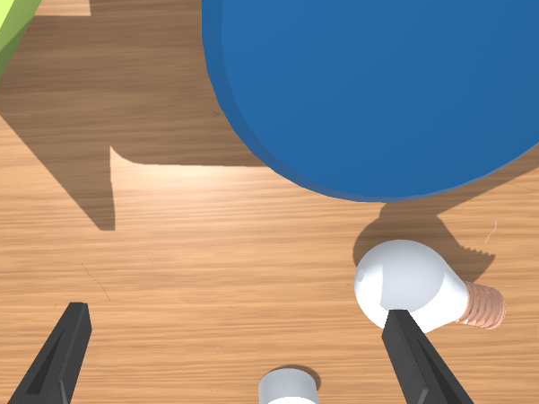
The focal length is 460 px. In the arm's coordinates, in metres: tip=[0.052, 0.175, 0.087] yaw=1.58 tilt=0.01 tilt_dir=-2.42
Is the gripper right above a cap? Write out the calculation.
Cap: pixel (287, 388)
Spot straight below the gripper: (233, 243)
Offset right in the image ≈ 0.024 m
Offset up in the image ≈ -0.064 m
Image right, in the arm's axes = (cos(yaw), sin(yaw)) = (cos(1.58), sin(1.58)) = (-0.009, 1.000)
Image up, in the arm's axes = (-sin(yaw), cos(yaw)) = (-1.000, -0.009)
Move = offset right · image right + offset up · image up = 0.024 · (-0.009, 1.000) + (-0.064) · (-1.000, -0.009) = (0.064, 0.025) m
New position = tip + move = (0.052, 0.175) + (0.064, 0.025) = (0.116, 0.200) m
Length of the move = √(0.064² + 0.025²) = 0.069 m
Lined up (within 0.02 m)? 0.069 ≥ 0.02, so no
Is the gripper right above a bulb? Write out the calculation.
Bulb: pixel (422, 288)
Spot straight below the gripper: (233, 243)
Offset right in the image ≈ 0.054 m
Offset up in the image ≈ 0.006 m (as if seen from straight overhead; perspective puts the point's pixel below the landing spot)
Image right, in the arm's axes = (cos(yaw), sin(yaw)) = (cos(1.58), sin(1.58)) = (-0.009, 1.000)
Image up, in the arm's axes = (-sin(yaw), cos(yaw)) = (-1.000, -0.009)
Move = offset right · image right + offset up · image up = 0.054 · (-0.009, 1.000) + 0.006 · (-1.000, -0.009) = (-0.006, 0.054) m
New position = tip + move = (0.052, 0.175) + (-0.006, 0.054) = (0.046, 0.229) m
Length of the move = √((-0.006)² + 0.054²) = 0.054 m
Lined up (within 0.02 m)? 0.054 ≥ 0.02, so no
